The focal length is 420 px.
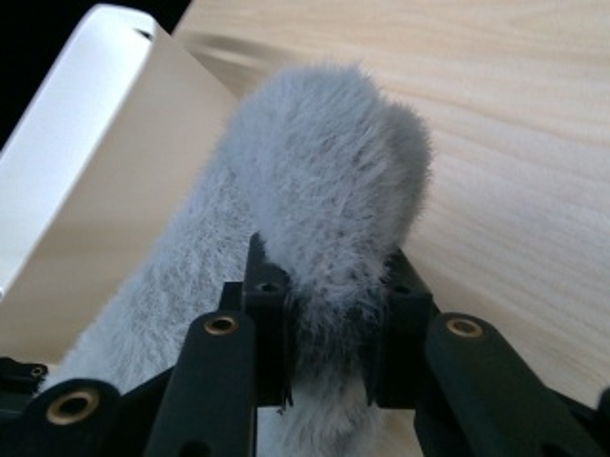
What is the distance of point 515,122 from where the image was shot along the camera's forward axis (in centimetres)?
19.8

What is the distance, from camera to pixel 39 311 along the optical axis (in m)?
0.267

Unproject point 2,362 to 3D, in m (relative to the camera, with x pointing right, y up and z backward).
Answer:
(-0.157, -0.070, -0.203)

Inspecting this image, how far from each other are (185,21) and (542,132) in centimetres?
42.5

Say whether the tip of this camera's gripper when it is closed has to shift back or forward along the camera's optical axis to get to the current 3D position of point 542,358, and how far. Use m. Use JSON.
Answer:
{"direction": "forward", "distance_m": 0.046}

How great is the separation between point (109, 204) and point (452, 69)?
223 mm

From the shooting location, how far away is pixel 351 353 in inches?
3.42

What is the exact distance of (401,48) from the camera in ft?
0.846

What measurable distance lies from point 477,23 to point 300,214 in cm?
20.1

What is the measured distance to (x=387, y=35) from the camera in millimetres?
269

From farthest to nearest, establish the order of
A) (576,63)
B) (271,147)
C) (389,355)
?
(576,63) > (271,147) > (389,355)

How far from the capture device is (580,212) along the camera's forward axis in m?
0.169

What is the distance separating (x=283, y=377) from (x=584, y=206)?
14.9cm

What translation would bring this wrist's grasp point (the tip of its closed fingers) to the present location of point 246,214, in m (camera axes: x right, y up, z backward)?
(-0.018, 0.013, -0.003)

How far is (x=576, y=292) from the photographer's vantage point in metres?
0.160

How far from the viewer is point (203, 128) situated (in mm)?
291

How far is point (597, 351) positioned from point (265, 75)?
0.282 meters

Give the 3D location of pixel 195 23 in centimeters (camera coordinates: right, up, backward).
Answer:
(-12.4, 23.0, -45.6)

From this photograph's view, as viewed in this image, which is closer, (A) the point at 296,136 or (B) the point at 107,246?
(A) the point at 296,136

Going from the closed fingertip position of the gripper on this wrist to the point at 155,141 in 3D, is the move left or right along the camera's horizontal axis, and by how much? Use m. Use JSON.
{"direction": "left", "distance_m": 0.101}

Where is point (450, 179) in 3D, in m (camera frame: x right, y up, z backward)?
(0.071, 0.024, -0.207)

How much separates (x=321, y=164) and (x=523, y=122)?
0.478 ft

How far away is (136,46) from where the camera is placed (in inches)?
15.29

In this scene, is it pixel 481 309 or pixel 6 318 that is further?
pixel 6 318

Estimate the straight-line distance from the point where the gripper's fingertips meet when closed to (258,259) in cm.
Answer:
2.4

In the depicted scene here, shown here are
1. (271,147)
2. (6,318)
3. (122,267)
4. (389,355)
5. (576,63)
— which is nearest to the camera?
(389,355)

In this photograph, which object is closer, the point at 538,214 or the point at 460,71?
the point at 538,214
